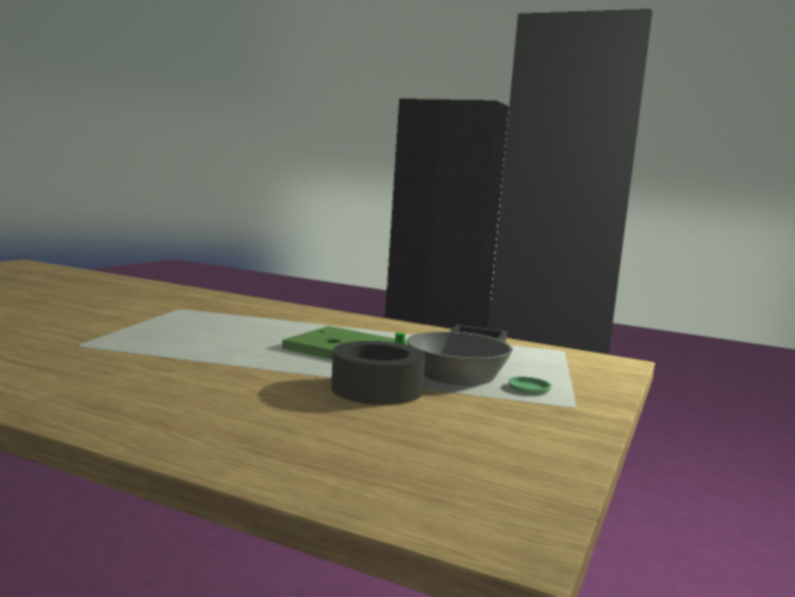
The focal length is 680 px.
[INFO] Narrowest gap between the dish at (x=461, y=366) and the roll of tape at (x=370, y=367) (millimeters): 12 millimeters
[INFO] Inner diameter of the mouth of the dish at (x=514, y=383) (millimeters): 50 millimeters
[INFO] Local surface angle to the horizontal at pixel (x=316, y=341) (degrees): 2 deg
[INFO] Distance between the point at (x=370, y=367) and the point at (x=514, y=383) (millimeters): 224 millimeters
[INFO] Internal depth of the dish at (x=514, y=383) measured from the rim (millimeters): 6 millimeters
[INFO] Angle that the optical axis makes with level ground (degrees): 10 deg
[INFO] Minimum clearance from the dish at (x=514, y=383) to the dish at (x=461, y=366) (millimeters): 16 millimeters
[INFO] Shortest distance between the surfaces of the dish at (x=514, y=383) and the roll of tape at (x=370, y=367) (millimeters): 119 millimeters
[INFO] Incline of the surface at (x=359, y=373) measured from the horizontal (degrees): 90 deg
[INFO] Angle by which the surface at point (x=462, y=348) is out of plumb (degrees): 27 deg
